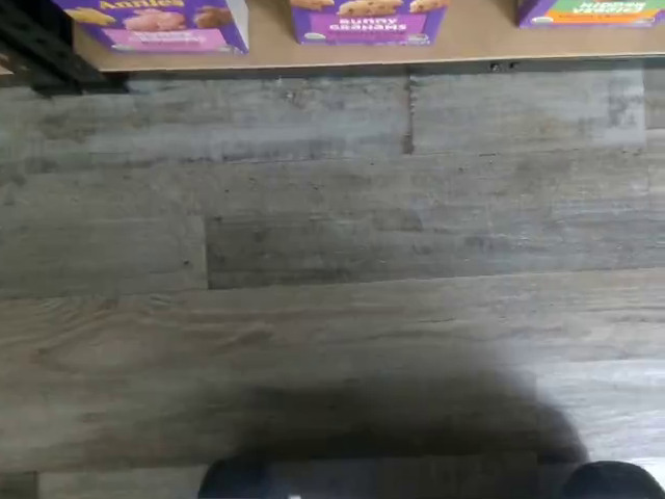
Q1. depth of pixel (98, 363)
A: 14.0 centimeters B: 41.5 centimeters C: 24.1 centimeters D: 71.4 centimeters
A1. D: 71.4 centimeters

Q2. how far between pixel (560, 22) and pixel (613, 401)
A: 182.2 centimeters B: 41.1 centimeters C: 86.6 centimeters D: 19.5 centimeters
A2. B: 41.1 centimeters

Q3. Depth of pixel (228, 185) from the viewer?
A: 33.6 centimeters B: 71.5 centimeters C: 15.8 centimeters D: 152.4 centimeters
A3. B: 71.5 centimeters

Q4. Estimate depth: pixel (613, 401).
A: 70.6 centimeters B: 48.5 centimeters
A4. A: 70.6 centimeters

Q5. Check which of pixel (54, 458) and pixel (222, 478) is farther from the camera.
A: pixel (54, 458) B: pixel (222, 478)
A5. A: pixel (54, 458)

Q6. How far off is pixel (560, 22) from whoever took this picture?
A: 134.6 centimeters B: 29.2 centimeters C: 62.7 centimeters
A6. C: 62.7 centimeters

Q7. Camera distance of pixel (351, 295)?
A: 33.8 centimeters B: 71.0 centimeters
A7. B: 71.0 centimeters

